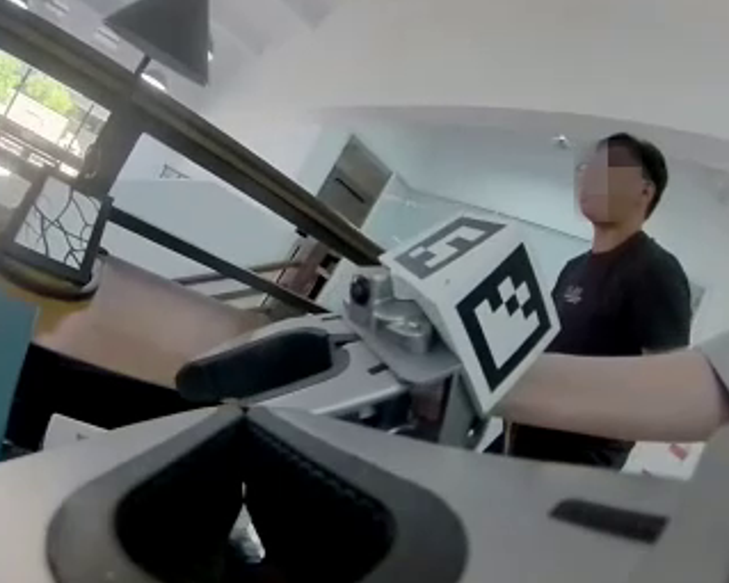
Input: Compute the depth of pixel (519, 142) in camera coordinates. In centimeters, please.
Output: 337.8 centimeters
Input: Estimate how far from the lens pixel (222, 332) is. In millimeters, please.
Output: 492 millimeters
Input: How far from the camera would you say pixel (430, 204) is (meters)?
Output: 4.198 meters
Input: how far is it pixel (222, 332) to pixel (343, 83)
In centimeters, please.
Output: 309.2 centimeters
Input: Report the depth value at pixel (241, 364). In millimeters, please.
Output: 202 millimeters
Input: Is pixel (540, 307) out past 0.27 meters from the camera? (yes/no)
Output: no
